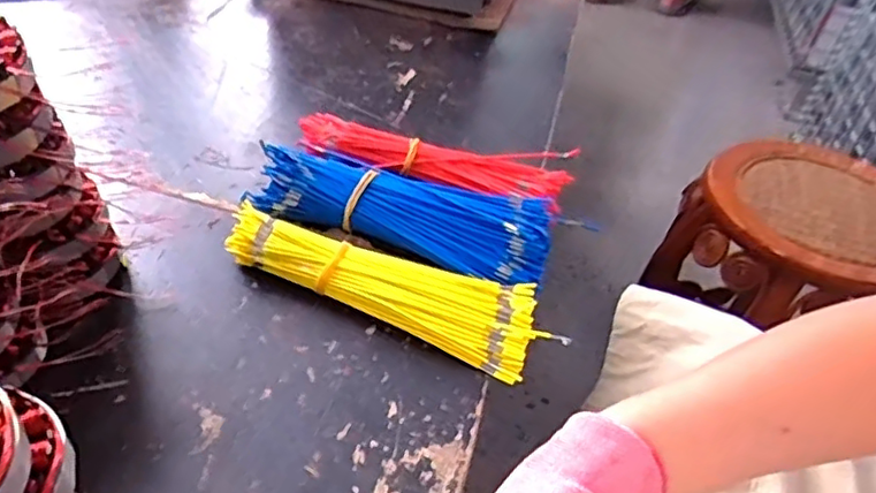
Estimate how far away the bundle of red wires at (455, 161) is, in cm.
62.7
